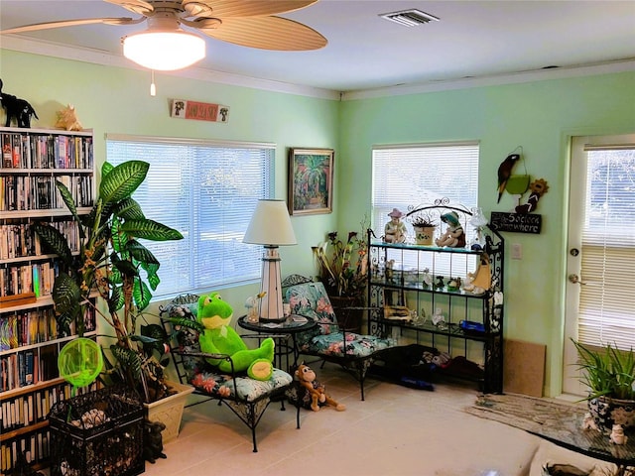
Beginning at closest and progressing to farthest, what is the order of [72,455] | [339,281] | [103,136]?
[72,455]
[103,136]
[339,281]

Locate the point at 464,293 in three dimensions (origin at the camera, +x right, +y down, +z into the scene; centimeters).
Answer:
(116, 43, 476)

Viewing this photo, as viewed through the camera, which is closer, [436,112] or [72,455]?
[72,455]

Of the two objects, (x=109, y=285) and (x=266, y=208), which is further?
(x=266, y=208)

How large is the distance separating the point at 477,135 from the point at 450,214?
0.67 metres

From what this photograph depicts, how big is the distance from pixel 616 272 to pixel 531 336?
793 millimetres

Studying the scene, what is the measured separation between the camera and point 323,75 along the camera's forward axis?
4.72 m

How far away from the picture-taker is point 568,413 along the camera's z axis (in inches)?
169

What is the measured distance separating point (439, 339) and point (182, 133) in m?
2.72

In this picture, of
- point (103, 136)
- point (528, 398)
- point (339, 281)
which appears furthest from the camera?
point (339, 281)

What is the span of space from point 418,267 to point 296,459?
7.43ft

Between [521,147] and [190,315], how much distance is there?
2.77m

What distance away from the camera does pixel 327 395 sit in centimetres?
464

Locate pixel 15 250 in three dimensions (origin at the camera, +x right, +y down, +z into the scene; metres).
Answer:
(-1.63, 0.07, 3.27)

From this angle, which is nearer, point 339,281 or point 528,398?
point 528,398

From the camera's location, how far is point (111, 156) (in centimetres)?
397

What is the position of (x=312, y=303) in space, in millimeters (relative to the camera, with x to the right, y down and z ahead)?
(-45, 544, 5004)

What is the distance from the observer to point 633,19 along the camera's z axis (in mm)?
3031

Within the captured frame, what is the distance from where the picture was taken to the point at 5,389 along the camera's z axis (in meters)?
3.25

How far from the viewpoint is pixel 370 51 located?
3781 mm

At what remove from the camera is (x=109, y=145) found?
3.95m

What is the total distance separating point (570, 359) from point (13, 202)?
13.0 ft

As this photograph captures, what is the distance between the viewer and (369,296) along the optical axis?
5.31 meters
